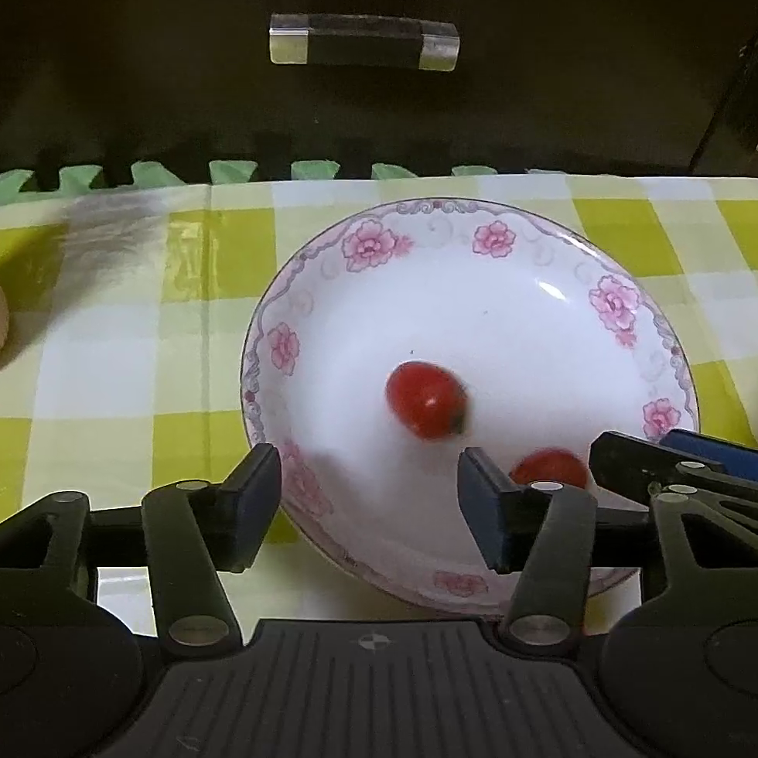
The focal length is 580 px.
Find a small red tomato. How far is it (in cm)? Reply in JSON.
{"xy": [428, 398], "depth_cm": 21.6}
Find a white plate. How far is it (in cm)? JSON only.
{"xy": [561, 349], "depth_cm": 24.8}
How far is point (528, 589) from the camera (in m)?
0.069
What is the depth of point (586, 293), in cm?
25.3
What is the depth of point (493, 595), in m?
0.170
